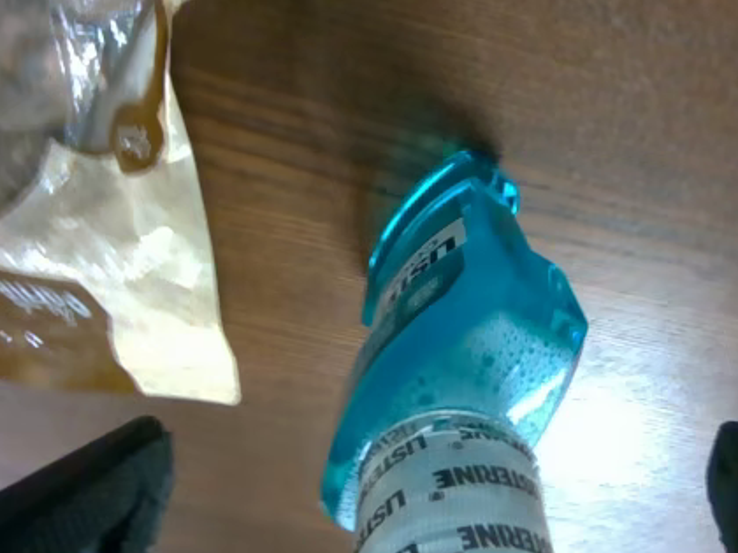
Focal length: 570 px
fingertips to the packet at 46,227 along approach axis (cm) ... 10.7
fingertips to the blue mouthwash bottle at 471,287 along approach axis (cm) ... 3.4
in-plane offset from the gripper's centerline to the blue mouthwash bottle at 471,287 (cm) ... right: 0.7, up: 1.2
lateral move to align with the packet at 46,227 (cm) ... left: 13.6
